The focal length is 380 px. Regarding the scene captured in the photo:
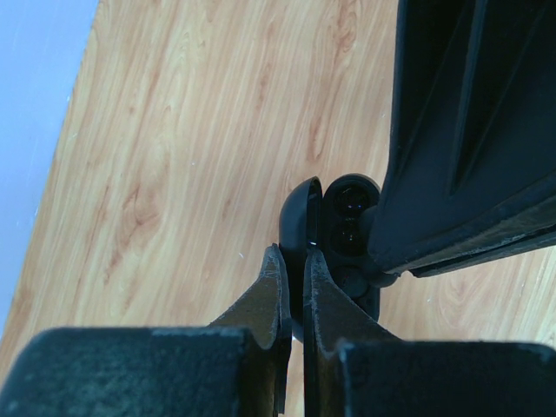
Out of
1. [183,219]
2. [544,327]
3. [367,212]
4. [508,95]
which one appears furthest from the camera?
[183,219]

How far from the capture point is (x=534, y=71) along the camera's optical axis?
63 mm

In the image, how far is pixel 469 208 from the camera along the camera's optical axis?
7.5 cm

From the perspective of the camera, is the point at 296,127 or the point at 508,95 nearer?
the point at 508,95

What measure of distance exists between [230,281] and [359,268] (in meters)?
0.313

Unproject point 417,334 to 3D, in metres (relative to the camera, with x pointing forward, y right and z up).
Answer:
(0.379, 0.145, -0.130)

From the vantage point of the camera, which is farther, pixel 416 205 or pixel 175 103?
pixel 175 103

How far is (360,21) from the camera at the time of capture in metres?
0.417

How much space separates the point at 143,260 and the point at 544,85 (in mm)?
469

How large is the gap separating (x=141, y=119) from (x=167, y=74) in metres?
0.066

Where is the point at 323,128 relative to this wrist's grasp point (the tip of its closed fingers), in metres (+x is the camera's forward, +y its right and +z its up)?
(0.272, 0.043, 0.109)

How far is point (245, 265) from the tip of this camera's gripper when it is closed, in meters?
0.294

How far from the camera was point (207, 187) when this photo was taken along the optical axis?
0.456 m

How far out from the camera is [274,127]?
437 millimetres

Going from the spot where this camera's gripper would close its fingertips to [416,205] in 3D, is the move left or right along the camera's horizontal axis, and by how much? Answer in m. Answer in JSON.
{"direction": "right", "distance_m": 0.027}

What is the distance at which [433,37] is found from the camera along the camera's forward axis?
8.3 cm

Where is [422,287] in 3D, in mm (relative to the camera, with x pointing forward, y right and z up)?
(380, 150, -83)

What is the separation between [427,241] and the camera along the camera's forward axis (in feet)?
0.288

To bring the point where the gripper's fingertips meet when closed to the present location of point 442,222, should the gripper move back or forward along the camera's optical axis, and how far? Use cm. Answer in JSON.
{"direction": "back", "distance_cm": 6.6}

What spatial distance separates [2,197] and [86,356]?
1.769ft

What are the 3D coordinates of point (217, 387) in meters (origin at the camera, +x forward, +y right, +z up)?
(0.031, -0.005, -0.015)

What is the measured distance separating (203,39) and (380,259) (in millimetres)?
442

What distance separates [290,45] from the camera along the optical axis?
439 millimetres

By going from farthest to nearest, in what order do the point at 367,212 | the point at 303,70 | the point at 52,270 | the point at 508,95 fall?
the point at 52,270 > the point at 303,70 > the point at 367,212 > the point at 508,95

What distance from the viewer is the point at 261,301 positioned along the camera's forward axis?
91mm

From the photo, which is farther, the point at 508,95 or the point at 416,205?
the point at 416,205

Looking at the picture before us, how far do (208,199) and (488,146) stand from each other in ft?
1.318
